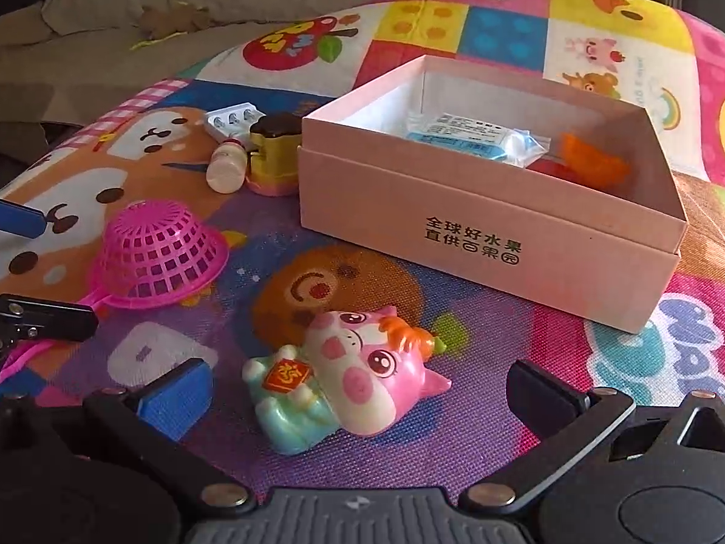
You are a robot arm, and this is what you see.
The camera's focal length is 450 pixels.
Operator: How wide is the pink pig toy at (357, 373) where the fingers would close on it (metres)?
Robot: 0.041 m wide.
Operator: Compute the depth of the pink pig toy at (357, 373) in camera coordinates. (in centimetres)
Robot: 12.6 cm or so.
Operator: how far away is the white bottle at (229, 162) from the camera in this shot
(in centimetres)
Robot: 28.7 cm or so.
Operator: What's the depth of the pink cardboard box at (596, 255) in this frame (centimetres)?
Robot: Depth: 19.0 cm.
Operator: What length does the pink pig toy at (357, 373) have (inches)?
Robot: Somewhere around 2.4 in.
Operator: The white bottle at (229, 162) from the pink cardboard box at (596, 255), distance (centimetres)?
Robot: Approximately 22.7 cm.
